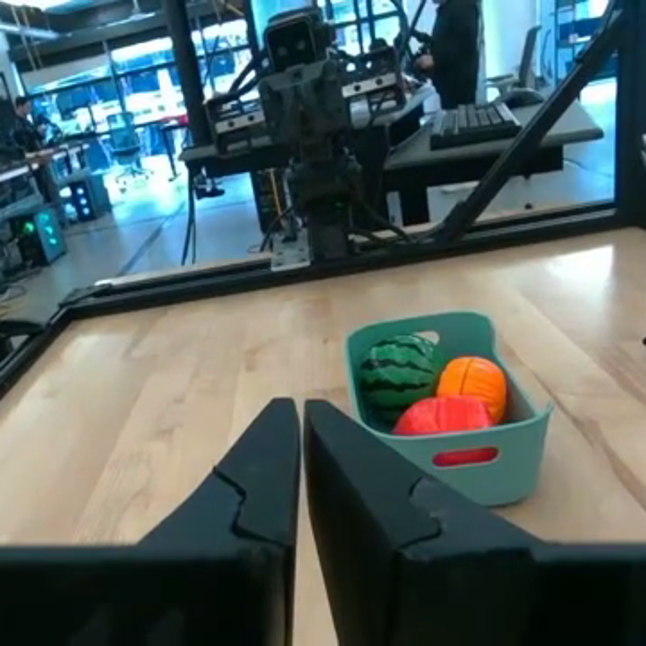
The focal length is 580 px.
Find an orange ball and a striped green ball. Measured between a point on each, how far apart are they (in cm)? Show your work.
Orange ball: pixel (471, 375), depth ≈ 35.9 cm
Striped green ball: pixel (399, 368), depth ≈ 38.2 cm
Offset in the image plane ≈ 3.9 cm
Depth offset = 38.2 - 35.9 = 2.3 cm
Total distance = sqrt(offset in the image plane^2 + depth offset^2) = sqrt(3.9^2 + 2.3^2) = 4.5 cm
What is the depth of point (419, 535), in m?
0.060
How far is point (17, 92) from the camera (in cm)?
475.5
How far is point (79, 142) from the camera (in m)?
4.660
